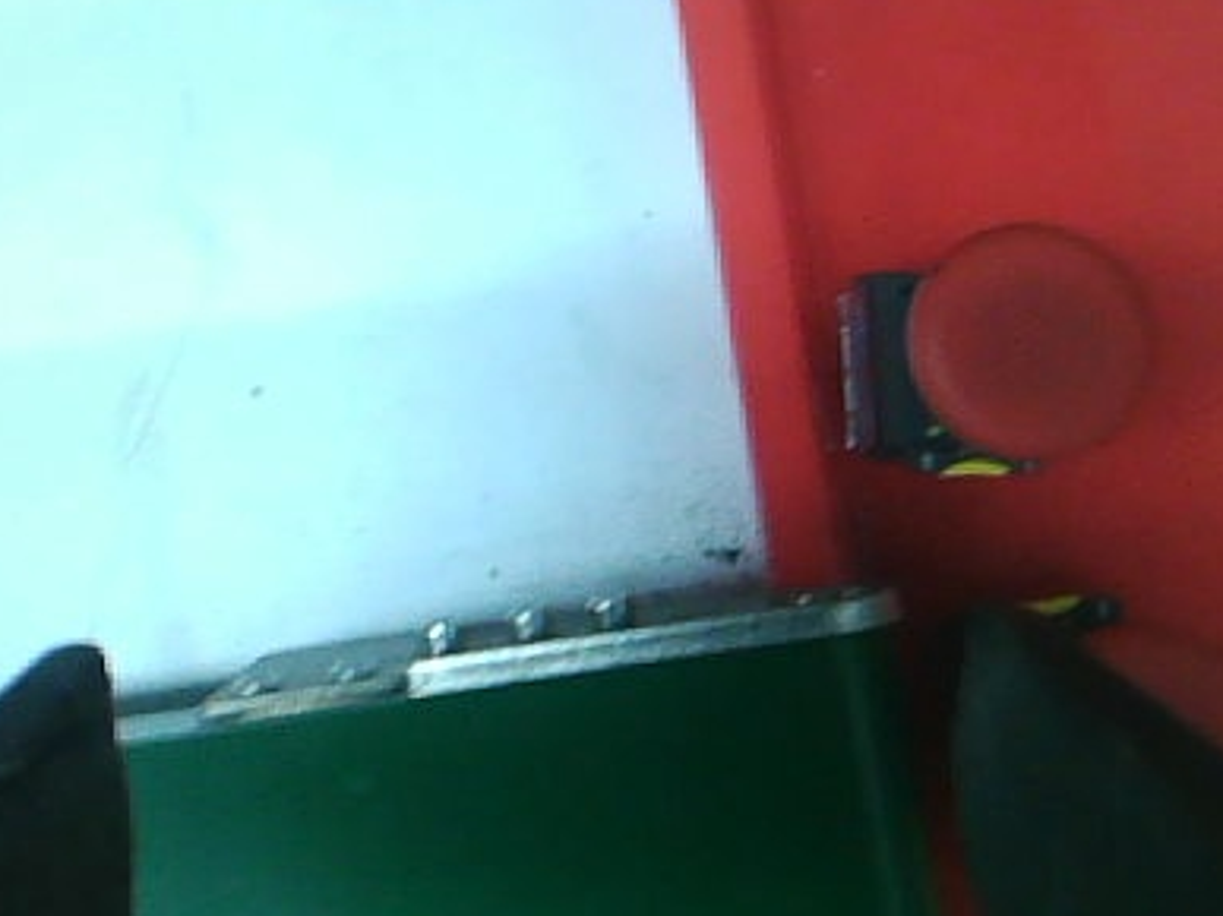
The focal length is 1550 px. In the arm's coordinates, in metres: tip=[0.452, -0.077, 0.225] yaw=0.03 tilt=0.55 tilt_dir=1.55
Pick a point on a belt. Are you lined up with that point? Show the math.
Belt: at (535, 898)
Spot straight below the gripper: (537, 683)
Gap right in the image ≈ -0.001 m
Gap up in the image ≈ -0.032 m
Image right, in the arm's axes = (cos(yaw), sin(yaw)) = (cos(0.03), sin(0.03)) = (1.000, 0.030)
Image up, in the arm's axes = (-sin(yaw), cos(yaw)) = (-0.030, 1.000)
Move = gap right * image right + gap up * image up = -0.001 * (1.000, 0.030) + (-0.032) * (-0.030, 1.000) = (0.000, -0.032) m
New position = tip + move = (0.452, -0.077) + (0.000, -0.032) = (0.452, -0.109) m
Distance to move = sqrt(0.000^2 + (-0.032)^2) = 0.032 m
Lined up (within 0.02 m)? 0.032 >= 0.02, so no
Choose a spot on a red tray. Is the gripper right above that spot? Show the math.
Red tray: at (1107, 14)
Spot straight below the gripper: (537, 683)
Gap right in the image ≈ 0.123 m
Gap up in the image ≈ 0.130 m
Image right, in the arm's axes = (cos(yaw), sin(yaw)) = (cos(0.03), sin(0.03)) = (1.000, 0.030)
Image up, in the arm's axes = (-sin(yaw), cos(yaw)) = (-0.030, 1.000)
Move = gap right * image right + gap up * image up = 0.123 * (1.000, 0.030) + 0.130 * (-0.030, 1.000) = (0.119, 0.134) m
New position = tip + move = (0.452, -0.077) + (0.119, 0.134) = (0.571, 0.057) m
Distance to move = sqrt(0.119^2 + 0.134^2) = 0.179 m
Lined up (within 0.02 m)? 0.179 >= 0.02, so no
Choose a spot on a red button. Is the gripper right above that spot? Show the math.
Red button: at (1016, 349)
Spot straight below the gripper: (537, 683)
Gap right in the image ≈ 0.075 m
Gap up in the image ≈ 0.049 m
Image right, in the arm's axes = (cos(yaw), sin(yaw)) = (cos(0.03), sin(0.03)) = (1.000, 0.030)
Image up, in the arm's axes = (-sin(yaw), cos(yaw)) = (-0.030, 1.000)
Move = gap right * image right + gap up * image up = 0.075 * (1.000, 0.030) + 0.049 * (-0.030, 1.000) = (0.074, 0.051) m
New position = tip + move = (0.452, -0.077) + (0.074, 0.051) = (0.526, -0.026) m
Distance to move = sqrt(0.074^2 + 0.051^2) = 0.090 m
Lined up (within 0.02 m)? 0.090 >= 0.02, so no
